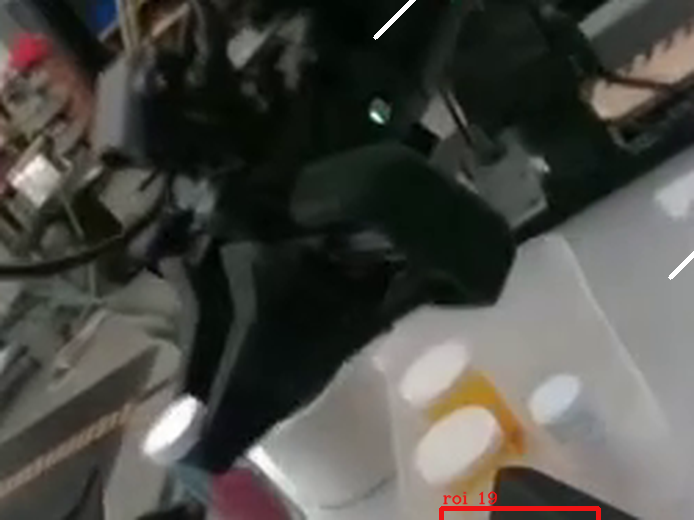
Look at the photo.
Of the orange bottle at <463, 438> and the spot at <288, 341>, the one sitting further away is the orange bottle at <463, 438>.
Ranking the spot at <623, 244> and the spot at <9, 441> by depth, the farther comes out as the spot at <9, 441>.
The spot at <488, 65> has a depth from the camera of 63.8 cm.
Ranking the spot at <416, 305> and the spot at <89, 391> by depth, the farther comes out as the spot at <89, 391>.
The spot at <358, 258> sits 28.7 cm from the camera.
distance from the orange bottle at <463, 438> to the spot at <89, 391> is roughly 340.0 cm
